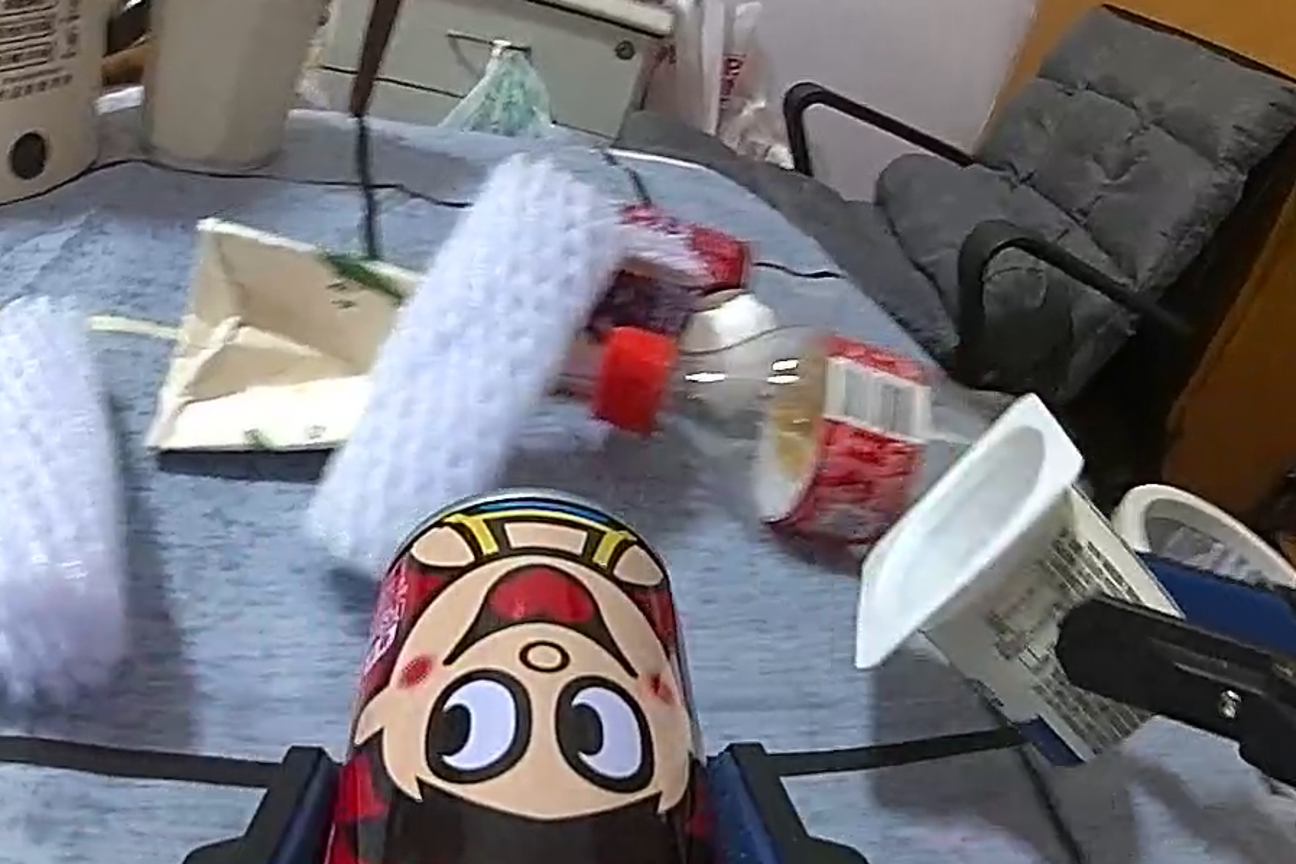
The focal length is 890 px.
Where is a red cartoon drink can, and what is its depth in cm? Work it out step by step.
Location: (533, 740)
Edges: (329, 829), (708, 807)
Size in the image = sqrt((708 - 329)^2 + (829 - 807)^2) = 380 px
Physical size: about 4.5 cm
Distance = focal length * physical size / size in the image = 890 * 4.5 / 380 = 10.5 cm
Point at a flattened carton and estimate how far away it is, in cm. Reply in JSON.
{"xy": [259, 348], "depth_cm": 22.8}
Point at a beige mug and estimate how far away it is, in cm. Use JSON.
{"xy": [243, 19], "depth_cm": 32.9}
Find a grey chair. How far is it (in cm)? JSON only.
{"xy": [1084, 176], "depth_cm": 72.2}
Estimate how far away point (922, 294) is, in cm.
73.3
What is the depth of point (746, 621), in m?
0.228
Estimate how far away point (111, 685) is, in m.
0.161
